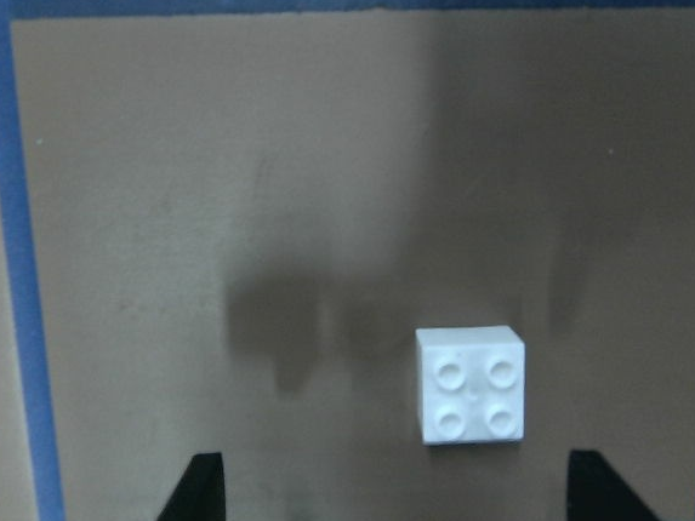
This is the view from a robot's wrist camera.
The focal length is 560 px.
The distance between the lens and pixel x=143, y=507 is 19.9 cm.
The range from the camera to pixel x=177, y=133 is 17.6 cm.
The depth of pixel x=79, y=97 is 17.4 cm.
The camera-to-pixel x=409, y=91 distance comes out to 17.2 cm.
